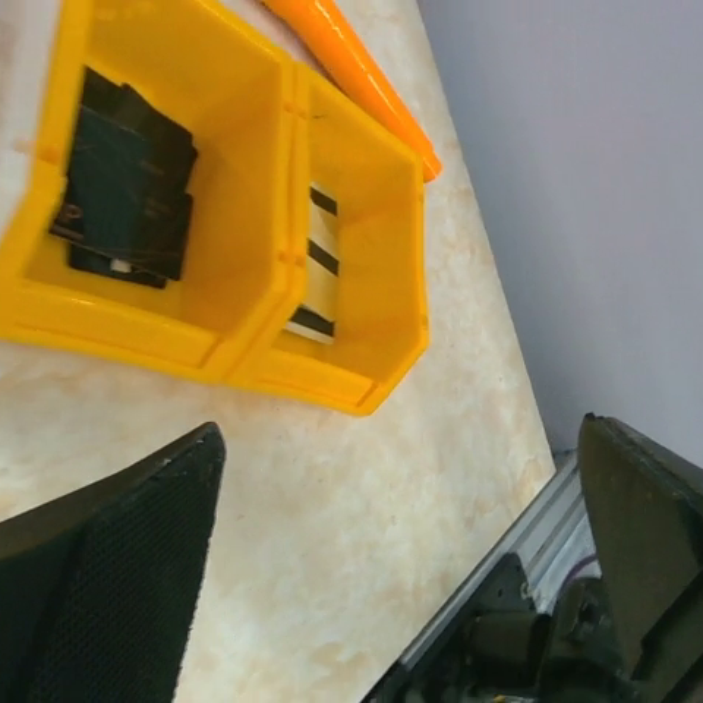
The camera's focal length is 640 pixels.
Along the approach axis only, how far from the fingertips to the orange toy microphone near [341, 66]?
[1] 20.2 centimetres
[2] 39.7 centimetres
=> 2
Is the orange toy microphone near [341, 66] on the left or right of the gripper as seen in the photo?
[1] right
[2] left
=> 2
